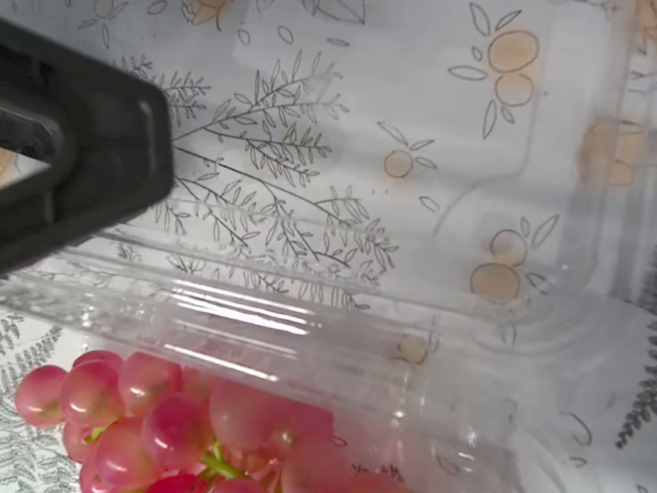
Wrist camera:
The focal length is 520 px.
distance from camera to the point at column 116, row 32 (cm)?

About 19.8 centimetres from the camera.

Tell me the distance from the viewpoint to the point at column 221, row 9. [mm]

Estimated at 184 millimetres.

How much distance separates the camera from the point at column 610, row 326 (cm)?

14.4 centimetres.

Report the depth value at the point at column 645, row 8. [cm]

Close to 14.6 centimetres.

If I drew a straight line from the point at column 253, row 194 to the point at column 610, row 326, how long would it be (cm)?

Roughly 11.1 centimetres.

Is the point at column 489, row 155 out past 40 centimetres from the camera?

Nope.

